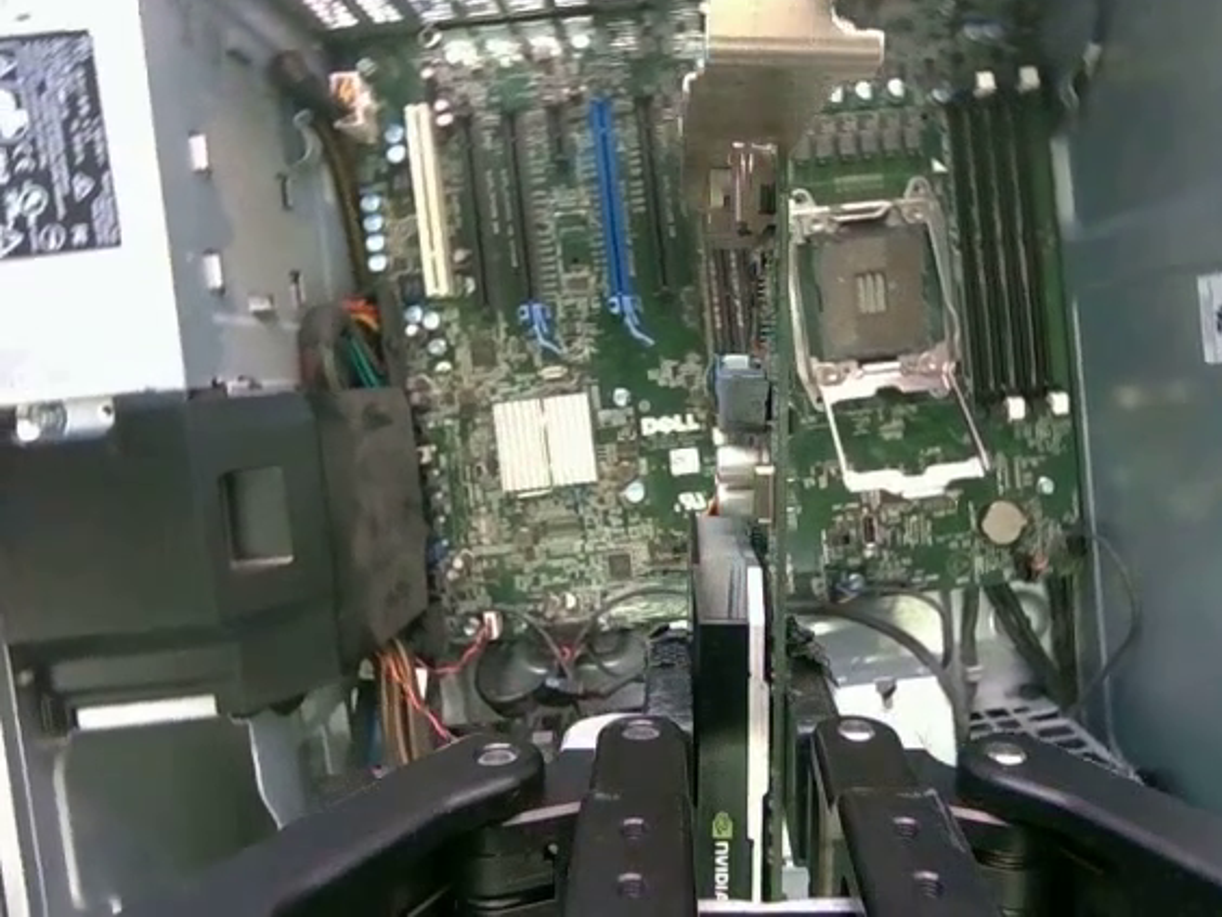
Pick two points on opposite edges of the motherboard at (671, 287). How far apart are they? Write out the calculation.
Physical size ≈ 30.5 cm
Opposite edges: (403, 322), (1057, 239)
Size in pixels = sqrt((1057 - 403)^2 + (322 - 239)^2) = 659 px
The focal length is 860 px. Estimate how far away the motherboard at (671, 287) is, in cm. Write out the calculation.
Distance from the camera = focal length * physical size / size in pixels = 860 * 30.5 / 659 = 39.8 cm
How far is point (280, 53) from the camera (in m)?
0.332
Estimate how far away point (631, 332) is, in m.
0.394
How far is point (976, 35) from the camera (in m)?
0.392
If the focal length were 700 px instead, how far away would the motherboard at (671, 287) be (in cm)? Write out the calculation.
Distance from the camera = focal length * physical size / size in pixels = 700 * 30.5 / 659 = 32.4 cm
